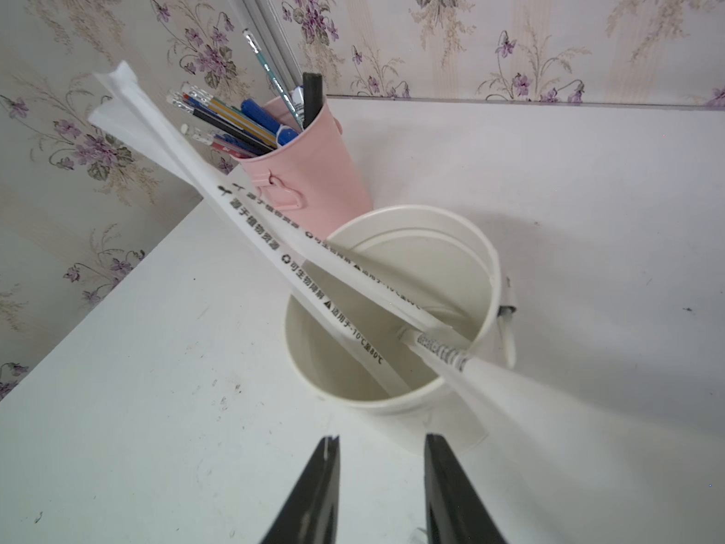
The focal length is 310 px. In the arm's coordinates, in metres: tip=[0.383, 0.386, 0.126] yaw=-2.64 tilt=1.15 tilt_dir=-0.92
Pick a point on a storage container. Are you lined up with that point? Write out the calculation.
Storage container: at (408, 413)
Spot straight below the gripper: (441, 493)
Error right in the picture ≈ 0.008 m, after correcting for the viewing angle (in raw pixels, the point is left of the landing spot)
Error up in the picture ≈ 0.014 m
Picture right, in the arm's axes = (cos(yaw), sin(yaw)) = (cos(-2.64), sin(-2.64)) = (-0.877, -0.481)
Picture up, in the arm's axes = (-sin(yaw), cos(yaw)) = (0.481, -0.877)
Move = error right × picture right + error up × picture up = 0.008 × (-0.877, -0.481) + 0.014 × (0.481, -0.877) = (0.000, -0.016) m
New position = tip + move = (0.383, 0.386) + (0.000, -0.016) = (0.383, 0.370) m
Distance to move = √(0.000² + (-0.016)²) = 0.016 m
Lined up (within 0.02 m)? 0.016 < 0.02, so yes
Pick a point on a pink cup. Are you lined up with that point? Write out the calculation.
Pink cup: at (313, 181)
Spot straight below the gripper: (441, 493)
Error right in the picture ≈ -0.069 m
Error up in the picture ≈ 0.201 m
Picture right, in the arm's axes = (cos(yaw), sin(yaw)) = (cos(-2.64), sin(-2.64)) = (-0.877, -0.481)
Picture up, in the arm's axes = (-sin(yaw), cos(yaw)) = (0.481, -0.877)
Move = error right × picture right + error up × picture up = -0.069 × (-0.877, -0.481) + 0.201 × (0.481, -0.877) = (0.157, -0.143) m
New position = tip + move = (0.383, 0.386) + (0.157, -0.143) = (0.540, 0.243) m
Distance to move = √(0.157² + (-0.143)²) = 0.212 m
Lined up (within 0.02 m)? 0.212 ≥ 0.02, so no
